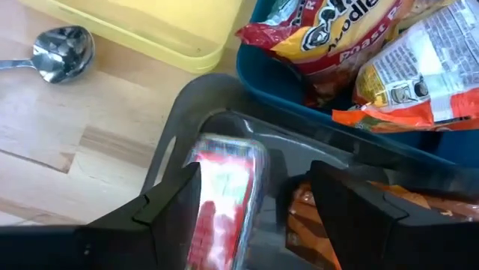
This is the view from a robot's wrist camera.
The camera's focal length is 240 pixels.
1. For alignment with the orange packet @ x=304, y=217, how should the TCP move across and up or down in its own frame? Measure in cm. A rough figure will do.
4 to the right / 7 down
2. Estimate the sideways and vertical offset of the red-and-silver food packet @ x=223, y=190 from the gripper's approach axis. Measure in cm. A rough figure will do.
2 to the left / 3 down
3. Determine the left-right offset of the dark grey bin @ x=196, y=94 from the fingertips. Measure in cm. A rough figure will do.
5 to the left
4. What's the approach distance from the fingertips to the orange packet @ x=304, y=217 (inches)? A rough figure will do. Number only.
2
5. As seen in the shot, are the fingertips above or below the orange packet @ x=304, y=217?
Above.
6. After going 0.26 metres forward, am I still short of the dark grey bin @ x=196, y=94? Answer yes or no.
No.
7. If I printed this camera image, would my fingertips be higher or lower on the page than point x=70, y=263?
Higher.
